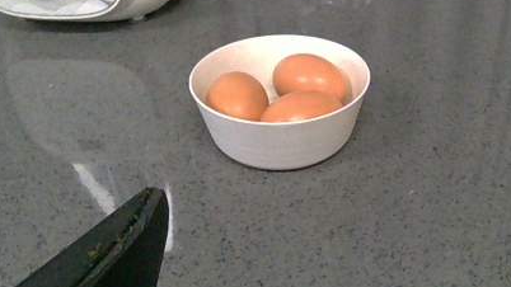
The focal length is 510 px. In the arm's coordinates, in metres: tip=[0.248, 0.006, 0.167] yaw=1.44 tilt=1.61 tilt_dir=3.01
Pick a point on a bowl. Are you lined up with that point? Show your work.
Bowl: at (284, 139)
Where the gripper would land, going straight down: below the image
Offset right in the image ≈ -0.033 m
Offset up in the image ≈ 0.168 m
Image right, in the arm's axes = (cos(yaw), sin(yaw)) = (cos(1.44), sin(1.44)) = (0.130, 0.991)
Image up, in the arm's axes = (-sin(yaw), cos(yaw)) = (-0.991, 0.130)
Move = offset right * image right + offset up * image up = -0.033 * (0.130, 0.991) + 0.168 * (-0.991, 0.130) = (-0.171, -0.011) m
New position = tip + move = (0.248, 0.006) + (-0.171, -0.011) = (0.077, -0.005) m
Length of the move = sqrt((-0.171)^2 + (-0.011)^2) = 0.171 m
Lined up (within 0.02 m)? 0.171 >= 0.02, so no
